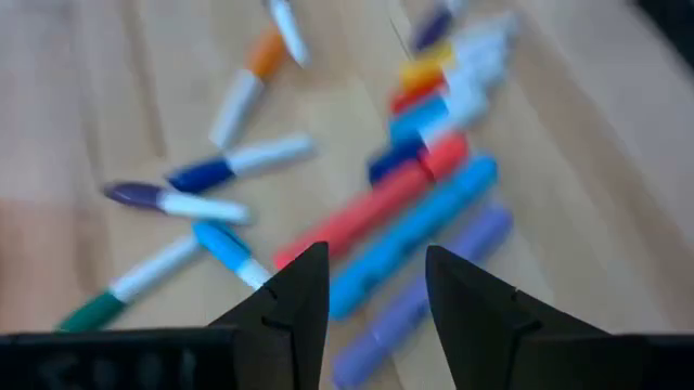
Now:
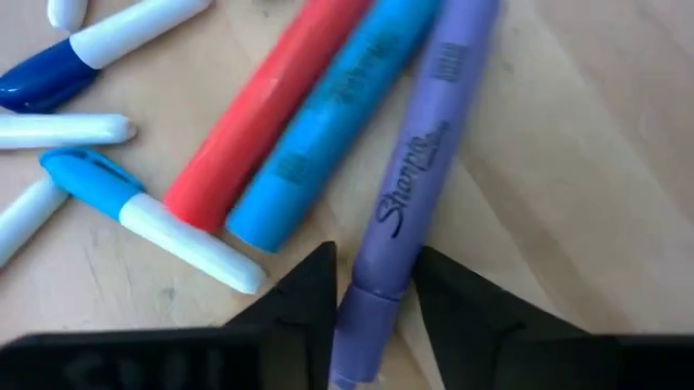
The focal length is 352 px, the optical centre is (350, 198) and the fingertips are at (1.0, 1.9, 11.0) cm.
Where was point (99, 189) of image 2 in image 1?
[226, 250]
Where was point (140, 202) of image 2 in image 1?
[250, 263]
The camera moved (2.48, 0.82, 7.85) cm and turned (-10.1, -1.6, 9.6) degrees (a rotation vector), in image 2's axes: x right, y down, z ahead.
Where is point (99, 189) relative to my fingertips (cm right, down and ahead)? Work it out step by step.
Same point in image 1: (226, 250)
Lens distortion: small
With the camera's turn undone = (226, 250) rotated by (10.1, 1.6, -9.6) degrees = (244, 206)
Disparity in x = 244 - 99 = 145 px
Pixels from centre = 244 - 350 = -106 px
Depth = (focal length * move right - pixels from centre * move ahead) / disparity = (352 * 2.48 - (-106) * 7.85) / 145 = (872.96 - (-832.1)) / 145 = 1705.06 / 145 = 11.8 cm
Right of the camera = (x - centre x) * depth / focal length = (99 - 350) * 11.8 / 352 = -8.4 cm
Down from the camera = (y - centre y) * depth / focal length = (189 - 198) * 11.8 / 352 = -0.3 cm
Offset = (right, down, depth) - fingertips = (-8.4, -0.3, 11.8) - (1.0, 1.9, 11.0) = (-9.4, -2.2, 0.8) cm
Would closing now pinch that exact spot? no
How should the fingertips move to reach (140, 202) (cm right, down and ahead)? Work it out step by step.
Same point in image 1: (250, 263)
Lens distortion: small
With the camera's turn undone = (250, 263) rotated by (10.1, 1.6, -9.6) degrees = (269, 215)
Disparity in x = 269 - 140 = 129 px
Pixels from centre = 269 - 350 = -81 px
Depth = (focal length * move right - pixels from centre * move ahead) / disparity = (352 * 2.48 - (-81) * 7.85) / 129 = (872.96 - (-635.85)) / 129 = 1508.81 / 129 = 11.7 cm
Right of the camera = (x - centre x) * depth / focal length = (140 - 350) * 11.7 / 352 = -7.0 cm
Down from the camera = (y - centre y) * depth / focal length = (202 - 198) * 11.7 / 352 = 0.1 cm
Offset = (right, down, depth) - fingertips = (-7.0, 0.1, 11.7) - (1.0, 1.9, 11.0) = (-8.0, -1.8, 0.7) cm
Would closing now pinch that exact spot? no
